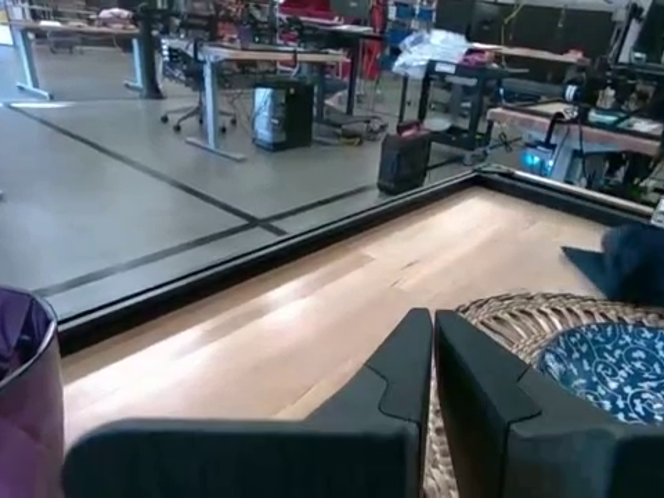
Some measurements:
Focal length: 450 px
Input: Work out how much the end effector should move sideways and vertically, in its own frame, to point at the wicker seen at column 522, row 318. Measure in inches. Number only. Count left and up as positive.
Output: (-4.5, -5.7)
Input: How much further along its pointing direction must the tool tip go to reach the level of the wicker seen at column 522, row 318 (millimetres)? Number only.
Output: 277
